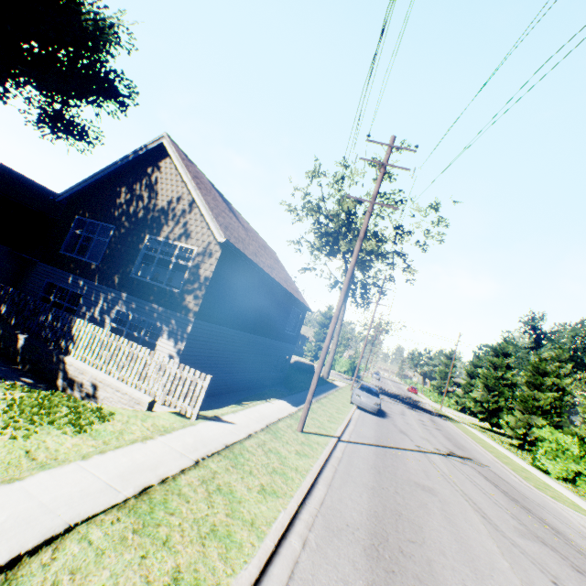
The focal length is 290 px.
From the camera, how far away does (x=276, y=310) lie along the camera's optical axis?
19.7 m

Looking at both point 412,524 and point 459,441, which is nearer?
point 412,524

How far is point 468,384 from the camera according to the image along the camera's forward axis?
56.8 meters

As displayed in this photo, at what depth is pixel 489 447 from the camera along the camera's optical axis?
22.5 meters

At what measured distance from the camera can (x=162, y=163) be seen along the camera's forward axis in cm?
1439

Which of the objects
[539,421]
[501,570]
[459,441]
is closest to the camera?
[501,570]

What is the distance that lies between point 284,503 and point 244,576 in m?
2.00

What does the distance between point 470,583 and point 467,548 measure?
1398 millimetres

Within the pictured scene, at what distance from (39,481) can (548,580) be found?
986 cm

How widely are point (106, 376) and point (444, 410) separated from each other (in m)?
49.1

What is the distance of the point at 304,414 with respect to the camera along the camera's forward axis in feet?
33.5

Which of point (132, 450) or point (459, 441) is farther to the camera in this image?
point (459, 441)

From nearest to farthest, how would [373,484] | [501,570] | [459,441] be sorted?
[501,570]
[373,484]
[459,441]

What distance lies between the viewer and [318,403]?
16406mm

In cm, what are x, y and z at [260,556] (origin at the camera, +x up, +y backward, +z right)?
(-366, -407, -45)

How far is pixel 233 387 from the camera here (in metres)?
16.7

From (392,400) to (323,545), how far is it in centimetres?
3166

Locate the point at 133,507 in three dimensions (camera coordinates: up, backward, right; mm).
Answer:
(-3043, -4152, -2264)

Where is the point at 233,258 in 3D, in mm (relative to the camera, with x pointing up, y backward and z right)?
(1549, -13219, -2664)

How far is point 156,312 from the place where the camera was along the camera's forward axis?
12.4 m

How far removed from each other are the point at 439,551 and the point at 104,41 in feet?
118

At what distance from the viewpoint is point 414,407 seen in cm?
3406
